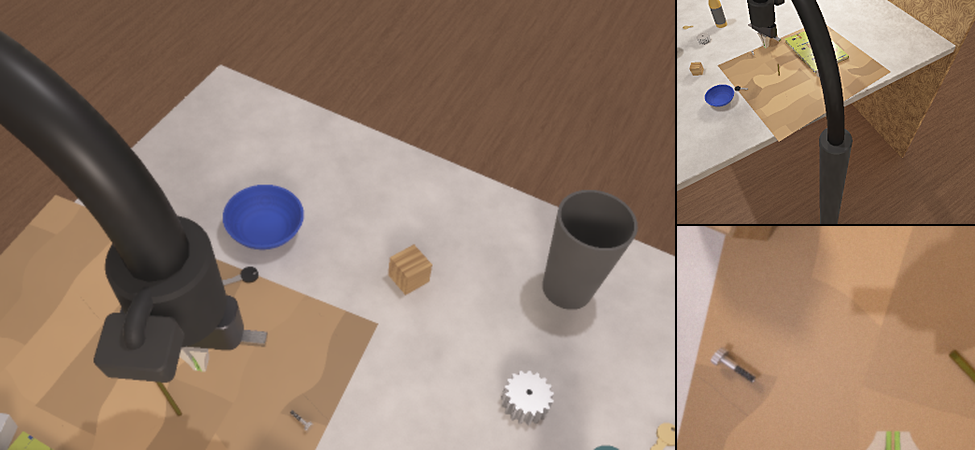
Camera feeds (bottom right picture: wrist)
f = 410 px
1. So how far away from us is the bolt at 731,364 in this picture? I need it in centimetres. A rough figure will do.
22 cm.
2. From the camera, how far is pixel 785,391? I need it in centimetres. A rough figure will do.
22 cm.
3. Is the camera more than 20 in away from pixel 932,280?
No.
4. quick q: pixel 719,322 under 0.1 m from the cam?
No.
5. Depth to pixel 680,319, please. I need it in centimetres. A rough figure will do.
23 cm.
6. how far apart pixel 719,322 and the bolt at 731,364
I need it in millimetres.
23 mm.
